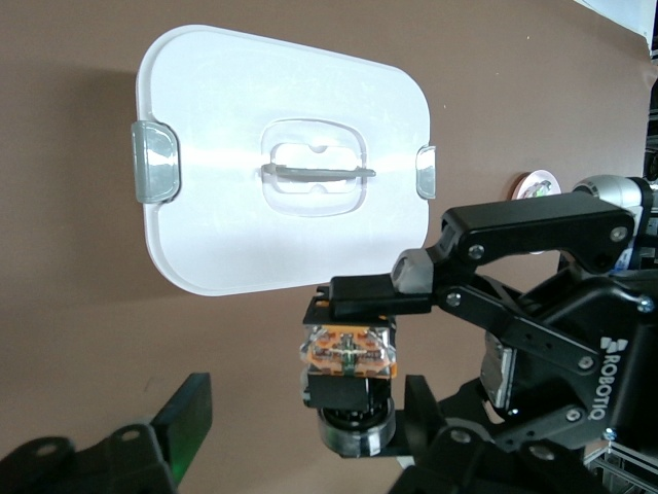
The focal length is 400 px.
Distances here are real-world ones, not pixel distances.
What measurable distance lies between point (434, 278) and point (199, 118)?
0.28 metres

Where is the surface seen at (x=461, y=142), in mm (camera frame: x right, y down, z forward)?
(237, -200, 731)

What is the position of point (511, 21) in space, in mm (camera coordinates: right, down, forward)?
(350, -450, 771)

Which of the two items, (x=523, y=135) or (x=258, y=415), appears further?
(x=523, y=135)

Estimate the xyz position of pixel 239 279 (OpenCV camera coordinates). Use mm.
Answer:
(-87, 26, 374)

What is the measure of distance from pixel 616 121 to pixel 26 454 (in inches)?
51.25

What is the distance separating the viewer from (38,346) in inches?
16.51

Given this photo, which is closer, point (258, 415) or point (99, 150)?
point (99, 150)

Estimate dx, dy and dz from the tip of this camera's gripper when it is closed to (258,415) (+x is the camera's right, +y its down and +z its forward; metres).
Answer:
(-0.095, 0.172, 0.403)

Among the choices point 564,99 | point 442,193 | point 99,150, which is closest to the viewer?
point 99,150

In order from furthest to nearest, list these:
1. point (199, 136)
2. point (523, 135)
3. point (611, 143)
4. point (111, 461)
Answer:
point (611, 143)
point (523, 135)
point (199, 136)
point (111, 461)

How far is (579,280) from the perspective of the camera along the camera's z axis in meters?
0.14

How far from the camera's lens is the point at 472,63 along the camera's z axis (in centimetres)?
72.6

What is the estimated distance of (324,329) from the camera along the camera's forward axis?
147mm

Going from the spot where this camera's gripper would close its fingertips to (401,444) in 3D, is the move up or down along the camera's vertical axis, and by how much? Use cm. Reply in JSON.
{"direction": "down", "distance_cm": 2.0}

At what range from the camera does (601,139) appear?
3.293ft

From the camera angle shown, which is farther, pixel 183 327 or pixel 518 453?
pixel 183 327

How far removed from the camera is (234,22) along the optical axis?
49.2 cm

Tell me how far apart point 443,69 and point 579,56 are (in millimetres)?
455

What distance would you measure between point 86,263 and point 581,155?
1.05m

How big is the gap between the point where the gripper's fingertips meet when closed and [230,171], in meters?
0.25

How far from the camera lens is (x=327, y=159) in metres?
0.41

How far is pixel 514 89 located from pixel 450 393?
2.049ft

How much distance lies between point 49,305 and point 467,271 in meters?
0.45

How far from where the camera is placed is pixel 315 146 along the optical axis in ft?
1.32

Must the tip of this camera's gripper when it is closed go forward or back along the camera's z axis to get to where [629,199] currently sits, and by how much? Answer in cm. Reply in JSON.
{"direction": "forward", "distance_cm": 3.8}

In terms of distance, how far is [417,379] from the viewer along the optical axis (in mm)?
148
